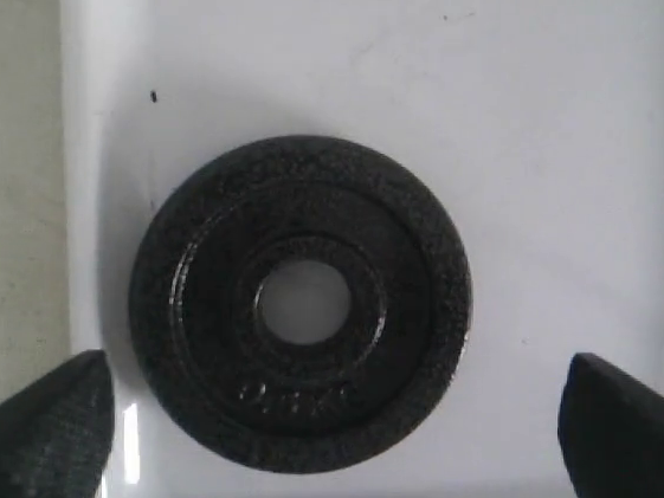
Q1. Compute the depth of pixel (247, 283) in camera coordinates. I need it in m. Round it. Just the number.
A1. 0.15

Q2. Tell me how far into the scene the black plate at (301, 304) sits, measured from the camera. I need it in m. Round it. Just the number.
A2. 0.16

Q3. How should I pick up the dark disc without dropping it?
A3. Grip it firmly by the rim or through the center hole, and lift it slowly because it is likely heavy for its size.

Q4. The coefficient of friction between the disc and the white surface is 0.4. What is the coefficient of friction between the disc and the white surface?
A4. The coefficient of friction between them is 0.4.

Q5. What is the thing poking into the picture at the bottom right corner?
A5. It is a dark, blurry tip that looks like one of the gripper's fingers.

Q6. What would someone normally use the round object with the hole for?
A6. It is normally loaded onto a barbell or dumbbell bar to add resistance during exercise.

